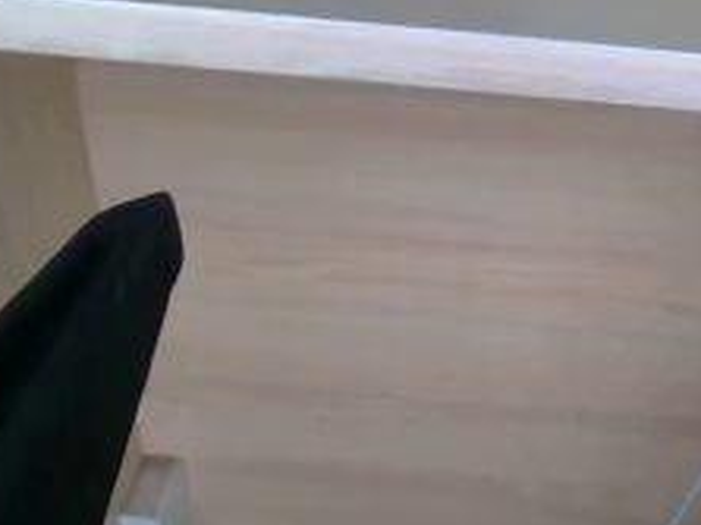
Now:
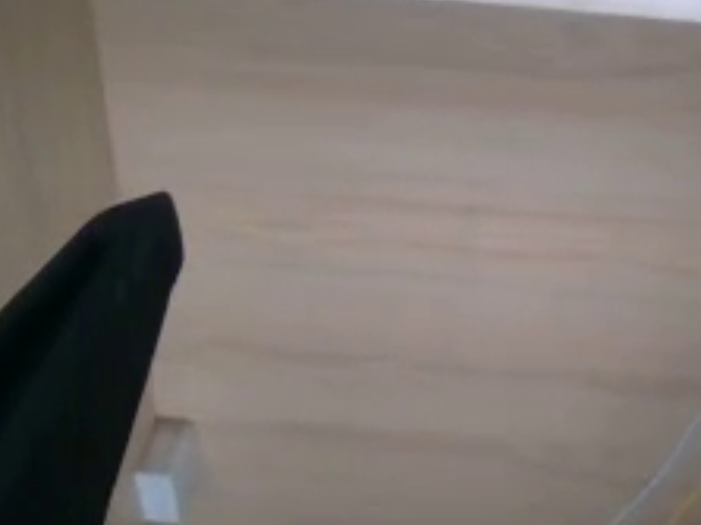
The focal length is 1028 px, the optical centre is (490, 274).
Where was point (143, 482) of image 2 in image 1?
[127, 524]
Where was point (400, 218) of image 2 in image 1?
[399, 255]
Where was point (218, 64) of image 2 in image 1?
[204, 95]
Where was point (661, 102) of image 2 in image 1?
[677, 136]
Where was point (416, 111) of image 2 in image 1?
[415, 145]
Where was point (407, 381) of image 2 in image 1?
[405, 420]
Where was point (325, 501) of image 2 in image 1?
out of view
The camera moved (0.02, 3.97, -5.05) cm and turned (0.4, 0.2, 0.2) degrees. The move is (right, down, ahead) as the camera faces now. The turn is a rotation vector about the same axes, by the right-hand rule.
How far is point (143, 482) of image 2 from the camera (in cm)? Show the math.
In image 1: (127, 524)
Lens distortion: small
With the camera's turn undone = (127, 524) rotated by (-0.4, -0.2, -0.2) degrees = (123, 533)
Shift in y = 533 - 482 = 51 px
Pixels from centre = 533 - 274 = 259 px
Depth = (focal length * move down - pixels from centre * move ahead) / shift = (1028 * 3.97 - 259 * (-5.05)) / 51 = (4081.16 - (-1307.95)) / 51 = 5389.11 / 51 = 105.7 cm
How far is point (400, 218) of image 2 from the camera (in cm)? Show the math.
In image 1: (399, 255)
Lens distortion: small
With the camera's turn undone = (399, 255) rotated by (-0.4, -0.2, -0.2) degrees = (395, 262)
Shift in y = 262 - 218 = 44 px
Pixels from centre = 262 - 274 = -12 px
Depth = (focal length * move down - pixels from centre * move ahead) / shift = (1028 * 3.97 - (-12) * (-5.05)) / 44 = (4081.16 - 60.6) / 44 = 4020.56 / 44 = 91.4 cm
